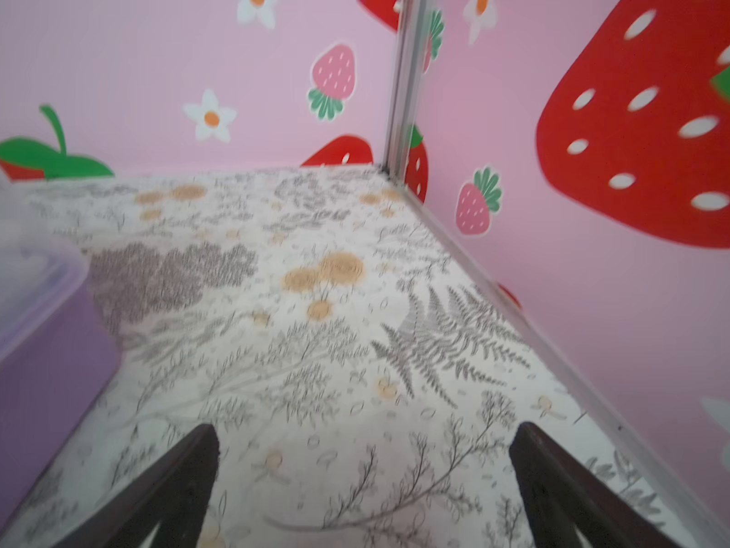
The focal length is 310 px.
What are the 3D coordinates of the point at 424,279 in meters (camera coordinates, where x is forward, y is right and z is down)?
(0.293, 0.057, 0.005)

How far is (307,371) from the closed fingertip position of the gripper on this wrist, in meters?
0.122

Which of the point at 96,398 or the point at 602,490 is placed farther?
the point at 96,398

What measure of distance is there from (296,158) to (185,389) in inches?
14.77

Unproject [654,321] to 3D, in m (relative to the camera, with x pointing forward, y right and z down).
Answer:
(0.217, 0.205, 0.031)

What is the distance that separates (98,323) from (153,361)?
0.041 m

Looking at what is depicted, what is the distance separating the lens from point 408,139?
0.498 metres

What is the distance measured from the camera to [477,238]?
14.99 inches

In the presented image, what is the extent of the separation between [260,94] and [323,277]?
0.290 metres

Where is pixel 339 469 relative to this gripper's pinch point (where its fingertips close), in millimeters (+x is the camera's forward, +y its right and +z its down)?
(74, -13, 51)

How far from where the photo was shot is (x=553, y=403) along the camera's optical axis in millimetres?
211

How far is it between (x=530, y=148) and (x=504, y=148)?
0.106ft

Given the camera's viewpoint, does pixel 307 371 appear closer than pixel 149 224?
Yes

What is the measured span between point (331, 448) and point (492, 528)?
89mm

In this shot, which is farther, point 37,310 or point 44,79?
point 44,79

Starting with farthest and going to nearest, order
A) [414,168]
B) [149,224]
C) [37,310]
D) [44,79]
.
[414,168] → [44,79] → [149,224] → [37,310]

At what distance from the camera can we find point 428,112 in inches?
17.42

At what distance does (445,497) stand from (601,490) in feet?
0.387

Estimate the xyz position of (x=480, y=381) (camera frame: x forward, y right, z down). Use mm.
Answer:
(218, 81, 71)

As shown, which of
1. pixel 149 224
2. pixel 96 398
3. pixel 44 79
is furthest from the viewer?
pixel 44 79

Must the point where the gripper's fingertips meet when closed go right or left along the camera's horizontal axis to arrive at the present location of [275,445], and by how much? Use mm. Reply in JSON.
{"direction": "left", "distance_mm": 50}

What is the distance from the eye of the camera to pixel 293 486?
0.162m

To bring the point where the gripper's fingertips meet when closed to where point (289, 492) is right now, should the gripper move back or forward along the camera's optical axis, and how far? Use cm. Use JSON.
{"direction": "forward", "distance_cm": 6.4}

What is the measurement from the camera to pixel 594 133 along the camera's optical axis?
0.235 meters

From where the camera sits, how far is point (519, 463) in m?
0.093

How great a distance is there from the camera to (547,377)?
0.225 metres

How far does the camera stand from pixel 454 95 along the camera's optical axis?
0.383 metres
